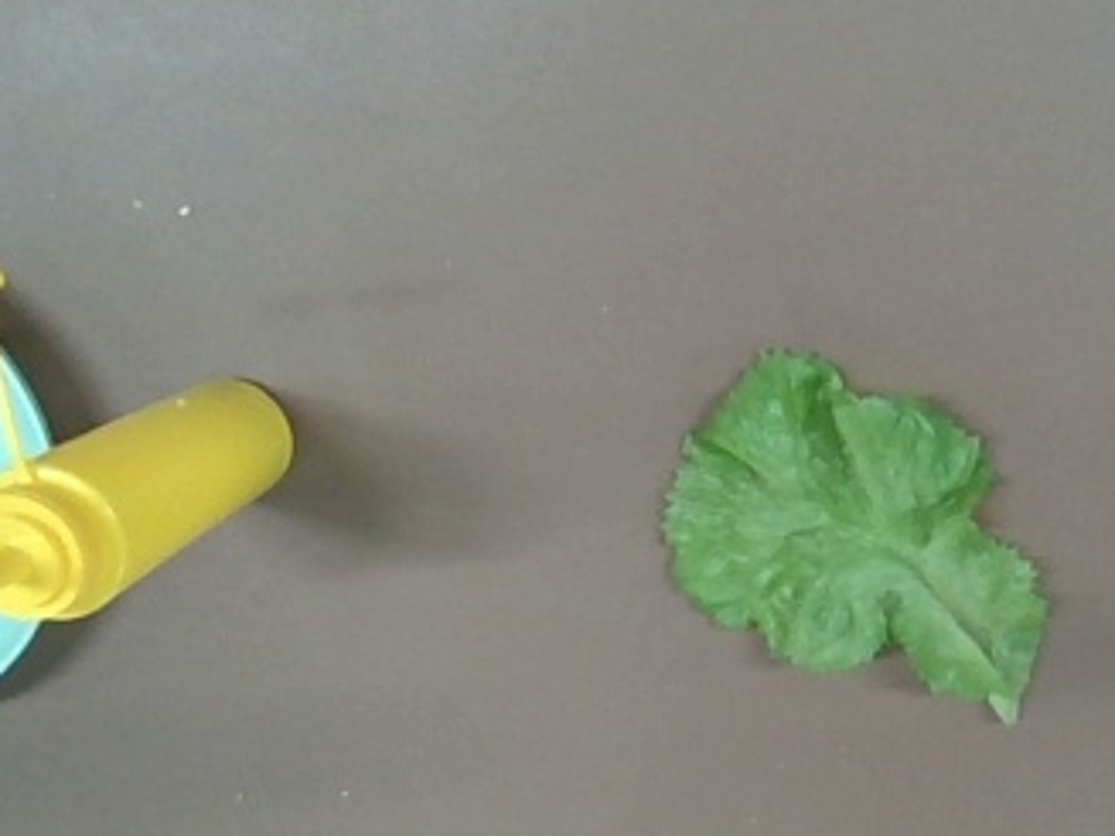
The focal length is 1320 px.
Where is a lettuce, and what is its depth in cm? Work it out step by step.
Position in the image: (847, 530)
Edge pixels: (681, 458), (1047, 615)
Size in pixels = √((1047 - 681)² + (615 - 458)²) = 398 px
True size ≈ 15.2 cm
Distance from the camera = focal length × true size / size in pixels = 1320 × 15.2 / 398 = 50.4 cm
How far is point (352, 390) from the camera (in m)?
0.504
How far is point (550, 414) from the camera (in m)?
0.503
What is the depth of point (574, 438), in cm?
50.5
